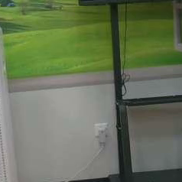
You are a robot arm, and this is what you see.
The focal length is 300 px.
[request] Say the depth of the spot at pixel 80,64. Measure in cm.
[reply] Approximately 195.2cm.
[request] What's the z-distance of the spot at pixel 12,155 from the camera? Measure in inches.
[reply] Roughly 62.9in from the viewpoint.
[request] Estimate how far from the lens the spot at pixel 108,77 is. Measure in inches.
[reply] The camera is 78.0in from the spot at pixel 108,77.
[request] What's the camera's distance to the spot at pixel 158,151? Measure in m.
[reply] 2.064m or so.
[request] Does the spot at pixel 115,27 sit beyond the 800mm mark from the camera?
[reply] yes
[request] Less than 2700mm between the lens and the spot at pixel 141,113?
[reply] yes
